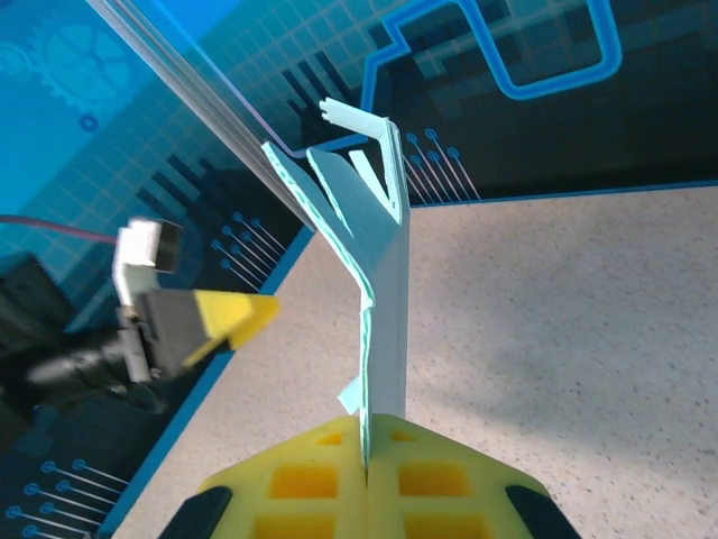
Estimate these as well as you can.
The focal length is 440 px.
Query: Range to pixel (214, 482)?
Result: 0.065 metres.
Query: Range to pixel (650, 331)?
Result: 0.410 metres.
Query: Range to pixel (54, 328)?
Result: 0.334 metres.
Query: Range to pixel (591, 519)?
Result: 0.347 metres.
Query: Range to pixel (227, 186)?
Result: 0.891 metres.
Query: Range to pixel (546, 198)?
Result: 0.598 metres.
